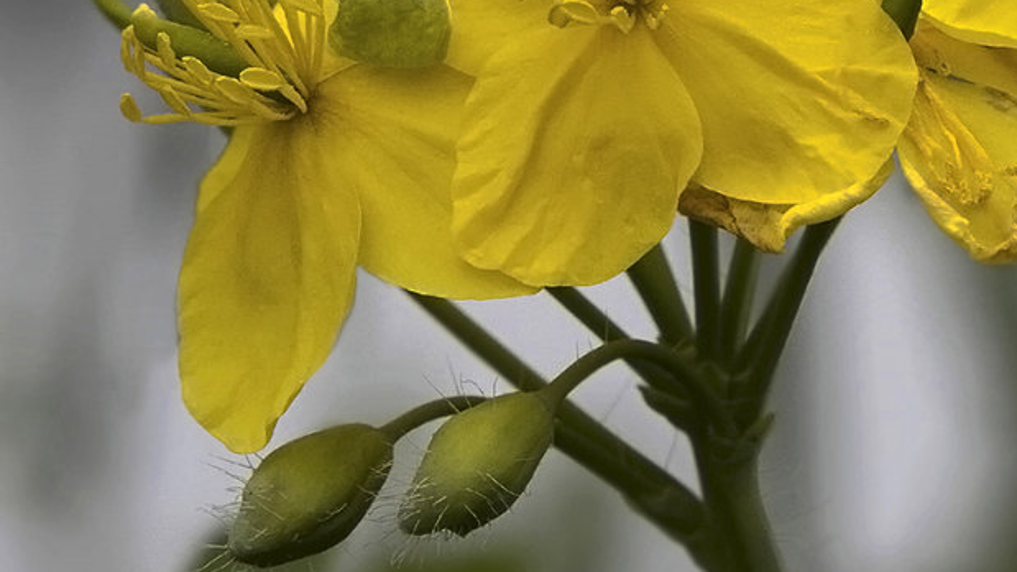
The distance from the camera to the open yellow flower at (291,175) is 3 in.
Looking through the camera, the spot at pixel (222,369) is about 3 in away.
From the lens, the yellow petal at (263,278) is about 3 in away.
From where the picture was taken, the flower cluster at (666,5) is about 3 in away.
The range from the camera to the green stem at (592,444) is 3 in.
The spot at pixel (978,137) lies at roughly 3 in from the camera.
